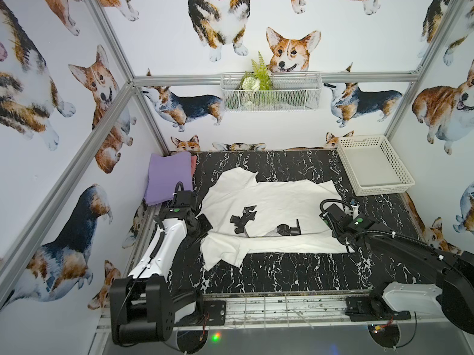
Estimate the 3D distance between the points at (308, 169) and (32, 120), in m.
1.00
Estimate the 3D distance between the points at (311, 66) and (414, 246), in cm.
75.0
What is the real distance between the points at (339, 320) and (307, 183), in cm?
56.2
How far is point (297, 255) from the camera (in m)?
0.88
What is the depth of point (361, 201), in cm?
103.3
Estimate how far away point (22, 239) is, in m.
0.49
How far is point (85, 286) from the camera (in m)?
0.68
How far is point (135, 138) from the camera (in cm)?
95.2
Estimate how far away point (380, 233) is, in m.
0.56
